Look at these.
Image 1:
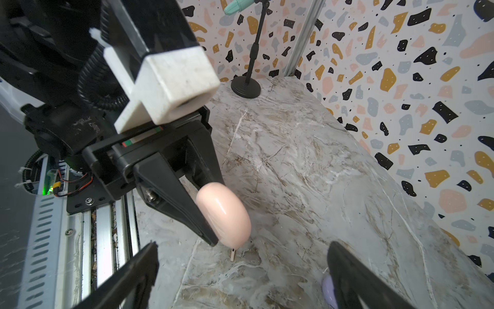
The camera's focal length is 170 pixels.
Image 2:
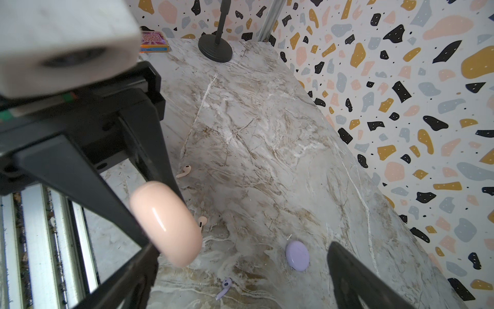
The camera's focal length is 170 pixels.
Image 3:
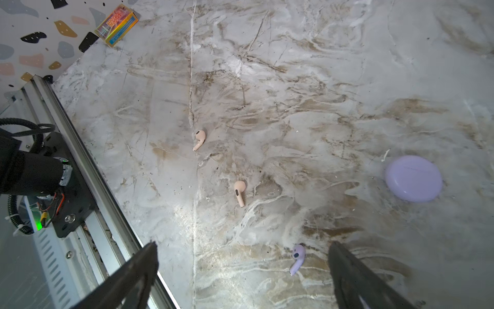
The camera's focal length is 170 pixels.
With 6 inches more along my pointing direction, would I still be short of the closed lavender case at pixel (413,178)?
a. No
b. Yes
a
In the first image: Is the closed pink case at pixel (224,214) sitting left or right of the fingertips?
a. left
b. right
a
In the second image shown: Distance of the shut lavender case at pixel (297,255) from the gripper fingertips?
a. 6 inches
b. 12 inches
b
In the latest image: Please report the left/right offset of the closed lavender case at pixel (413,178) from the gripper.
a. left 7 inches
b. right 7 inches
b
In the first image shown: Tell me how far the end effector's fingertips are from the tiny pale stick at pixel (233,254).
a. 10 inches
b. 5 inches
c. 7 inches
a
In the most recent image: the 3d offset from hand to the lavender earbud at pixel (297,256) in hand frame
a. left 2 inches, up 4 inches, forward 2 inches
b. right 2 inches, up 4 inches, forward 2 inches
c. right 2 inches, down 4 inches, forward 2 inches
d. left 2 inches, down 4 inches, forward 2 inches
c
